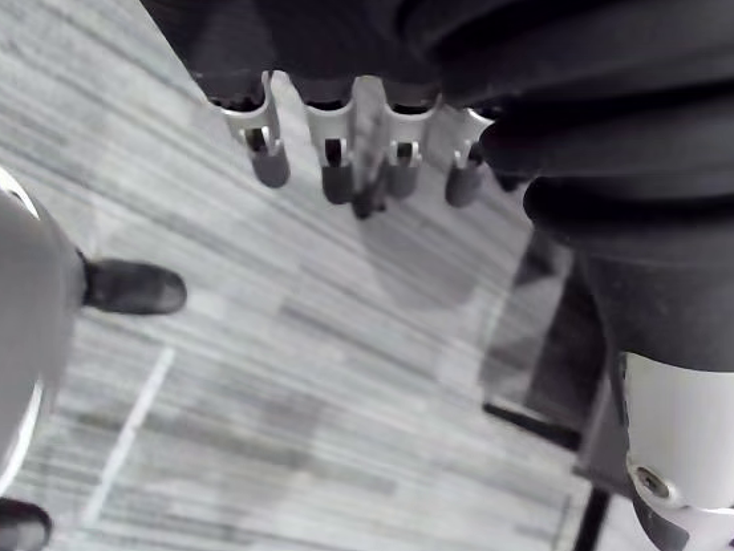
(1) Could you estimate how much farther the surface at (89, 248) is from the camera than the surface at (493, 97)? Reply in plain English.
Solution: Around 45.9 cm deeper.
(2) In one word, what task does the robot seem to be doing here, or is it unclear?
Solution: Unclear
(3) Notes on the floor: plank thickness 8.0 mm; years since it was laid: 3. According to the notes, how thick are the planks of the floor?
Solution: 8.0 mm
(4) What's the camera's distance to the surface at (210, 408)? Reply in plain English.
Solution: The camera is 58.5 cm from the surface at (210, 408).
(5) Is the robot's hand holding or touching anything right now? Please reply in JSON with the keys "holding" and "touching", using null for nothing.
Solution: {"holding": null, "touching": null}
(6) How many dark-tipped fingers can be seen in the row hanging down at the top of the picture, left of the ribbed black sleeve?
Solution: There are four dark-tipped fingers in that row.
